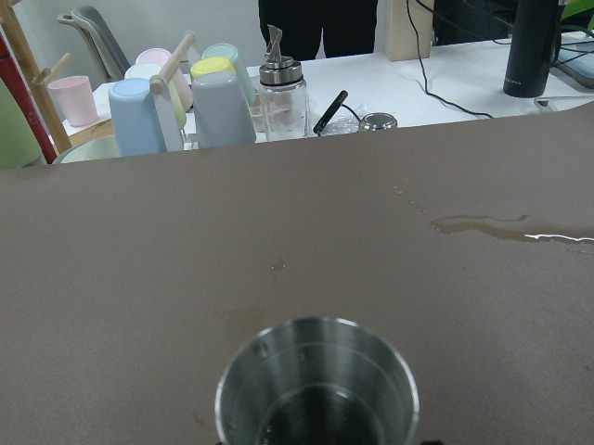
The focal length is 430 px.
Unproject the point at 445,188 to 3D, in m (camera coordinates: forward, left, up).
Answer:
(0.377, -0.130, 0.032)

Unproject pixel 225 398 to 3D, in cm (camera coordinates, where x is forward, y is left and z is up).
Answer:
(14.6, 2.4, -5.9)

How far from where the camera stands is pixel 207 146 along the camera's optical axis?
52.7 centimetres

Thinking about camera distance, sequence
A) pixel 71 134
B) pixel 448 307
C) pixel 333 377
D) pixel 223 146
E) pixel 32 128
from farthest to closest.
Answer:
1. pixel 71 134
2. pixel 32 128
3. pixel 223 146
4. pixel 448 307
5. pixel 333 377

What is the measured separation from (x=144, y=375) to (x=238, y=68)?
0.469 metres

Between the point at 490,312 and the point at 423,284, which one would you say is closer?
the point at 490,312

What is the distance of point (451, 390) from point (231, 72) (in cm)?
43.1

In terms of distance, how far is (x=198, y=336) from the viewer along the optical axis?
269 mm

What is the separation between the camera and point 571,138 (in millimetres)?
428

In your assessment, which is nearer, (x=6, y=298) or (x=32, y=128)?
(x=6, y=298)

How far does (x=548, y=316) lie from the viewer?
0.256 meters

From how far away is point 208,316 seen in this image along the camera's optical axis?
0.281m

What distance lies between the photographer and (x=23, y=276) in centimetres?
33.2

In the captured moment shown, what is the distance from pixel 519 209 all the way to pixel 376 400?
0.247 metres

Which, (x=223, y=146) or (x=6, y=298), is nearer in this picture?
(x=6, y=298)

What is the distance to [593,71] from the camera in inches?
30.67

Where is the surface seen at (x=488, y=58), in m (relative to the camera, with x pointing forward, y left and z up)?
(0.972, -0.431, 0.376)

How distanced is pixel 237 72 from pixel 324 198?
1.007 ft

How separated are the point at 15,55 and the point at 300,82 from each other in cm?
44.4

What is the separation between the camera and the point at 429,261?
0.304 m

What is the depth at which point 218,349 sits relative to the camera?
25.9 cm

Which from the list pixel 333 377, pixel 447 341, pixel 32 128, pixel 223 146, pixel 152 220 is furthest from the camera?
pixel 32 128

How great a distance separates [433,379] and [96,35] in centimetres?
133.2
